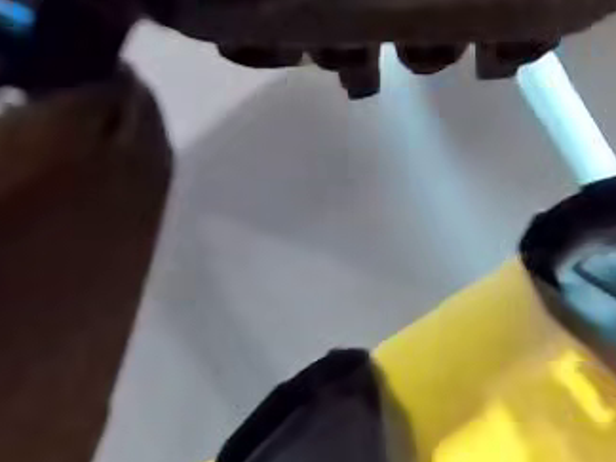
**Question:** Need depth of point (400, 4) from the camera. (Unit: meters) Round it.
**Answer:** 0.06

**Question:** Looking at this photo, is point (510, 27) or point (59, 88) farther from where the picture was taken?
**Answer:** point (510, 27)

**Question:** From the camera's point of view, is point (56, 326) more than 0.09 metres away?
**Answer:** No

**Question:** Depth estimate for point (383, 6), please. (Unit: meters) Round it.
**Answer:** 0.06

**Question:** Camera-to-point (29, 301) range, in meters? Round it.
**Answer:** 0.06

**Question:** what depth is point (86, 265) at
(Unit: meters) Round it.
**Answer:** 0.06

